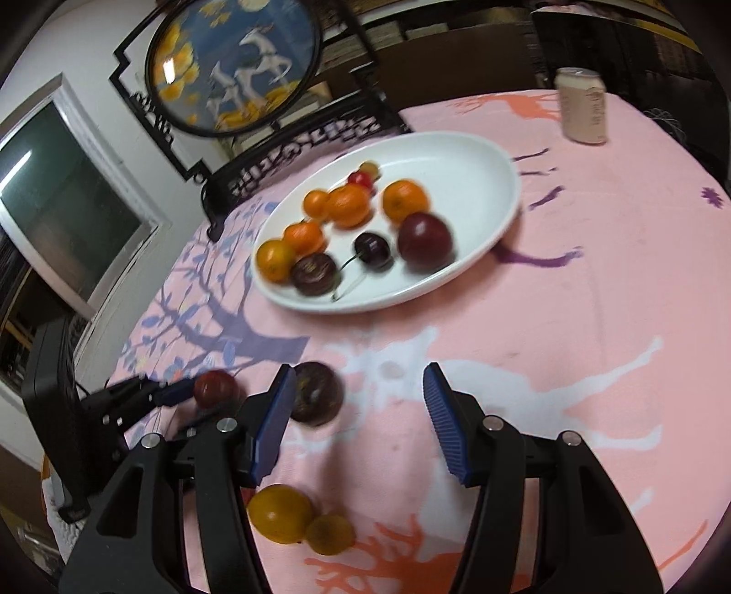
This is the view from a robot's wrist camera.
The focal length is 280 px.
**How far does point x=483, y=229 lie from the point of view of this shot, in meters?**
I'd estimate 0.192 meters.

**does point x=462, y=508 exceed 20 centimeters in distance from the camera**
no

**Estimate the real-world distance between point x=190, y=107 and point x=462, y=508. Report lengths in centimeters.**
Just about 58.4 centimeters.

